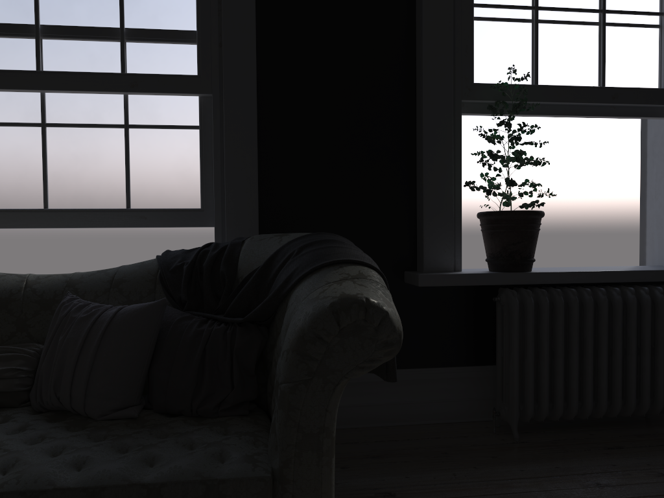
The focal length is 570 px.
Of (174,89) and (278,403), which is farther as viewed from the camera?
(174,89)

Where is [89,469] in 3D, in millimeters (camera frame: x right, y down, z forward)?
(-714, 615, 1690)

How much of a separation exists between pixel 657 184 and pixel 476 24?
1.64 m

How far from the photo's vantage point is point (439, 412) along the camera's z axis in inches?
135

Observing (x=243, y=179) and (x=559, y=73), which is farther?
(x=559, y=73)

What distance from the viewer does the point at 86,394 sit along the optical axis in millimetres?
2111

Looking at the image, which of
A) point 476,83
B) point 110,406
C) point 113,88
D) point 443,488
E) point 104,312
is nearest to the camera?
point 110,406

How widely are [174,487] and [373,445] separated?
1626mm

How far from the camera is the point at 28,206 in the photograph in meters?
3.09

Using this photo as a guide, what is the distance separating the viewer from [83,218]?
3.10 m

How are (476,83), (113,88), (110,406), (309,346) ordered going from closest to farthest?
1. (309,346)
2. (110,406)
3. (113,88)
4. (476,83)

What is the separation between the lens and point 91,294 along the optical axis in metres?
2.55

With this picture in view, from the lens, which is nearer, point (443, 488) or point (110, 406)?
point (110, 406)

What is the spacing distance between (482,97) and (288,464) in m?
2.47

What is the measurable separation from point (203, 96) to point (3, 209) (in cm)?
122

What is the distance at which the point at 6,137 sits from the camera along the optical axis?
306cm

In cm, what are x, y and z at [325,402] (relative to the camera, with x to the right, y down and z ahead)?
(-2, 41, 167)

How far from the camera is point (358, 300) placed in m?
1.66

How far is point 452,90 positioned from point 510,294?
3.93 ft

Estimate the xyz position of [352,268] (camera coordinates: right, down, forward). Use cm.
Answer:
(7, 3, 198)

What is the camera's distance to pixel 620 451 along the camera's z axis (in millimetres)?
2965

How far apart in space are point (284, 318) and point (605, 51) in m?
2.74

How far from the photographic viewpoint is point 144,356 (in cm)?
221
